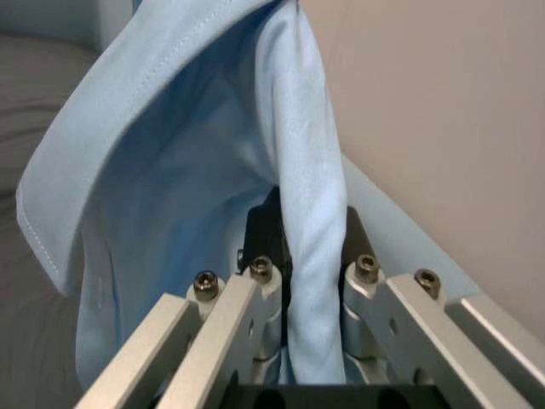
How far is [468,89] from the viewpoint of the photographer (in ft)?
1.900

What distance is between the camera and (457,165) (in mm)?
615

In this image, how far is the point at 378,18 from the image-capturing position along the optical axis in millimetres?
668

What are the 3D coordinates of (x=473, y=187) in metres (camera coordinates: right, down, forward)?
(0.448, -0.029, 0.601)

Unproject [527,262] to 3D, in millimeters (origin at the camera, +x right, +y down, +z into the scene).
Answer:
(528, 87, 561)

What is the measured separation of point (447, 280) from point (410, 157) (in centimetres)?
23.5

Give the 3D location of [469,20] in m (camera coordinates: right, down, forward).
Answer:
(0.408, -0.283, 0.560)

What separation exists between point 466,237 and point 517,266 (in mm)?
97

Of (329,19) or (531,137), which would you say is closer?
(531,137)

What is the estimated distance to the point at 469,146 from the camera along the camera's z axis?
1.950ft

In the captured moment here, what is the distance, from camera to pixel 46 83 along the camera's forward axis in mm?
994

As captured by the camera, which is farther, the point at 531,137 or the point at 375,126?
the point at 375,126

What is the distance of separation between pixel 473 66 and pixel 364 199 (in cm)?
30.0

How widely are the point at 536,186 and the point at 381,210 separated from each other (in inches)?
11.18

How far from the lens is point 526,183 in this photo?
1.780 feet

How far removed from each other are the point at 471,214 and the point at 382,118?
26.2cm

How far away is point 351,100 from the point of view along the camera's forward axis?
0.755m

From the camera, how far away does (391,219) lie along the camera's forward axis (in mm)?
647

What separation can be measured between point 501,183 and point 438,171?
0.384 ft

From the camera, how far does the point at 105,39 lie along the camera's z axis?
1301mm
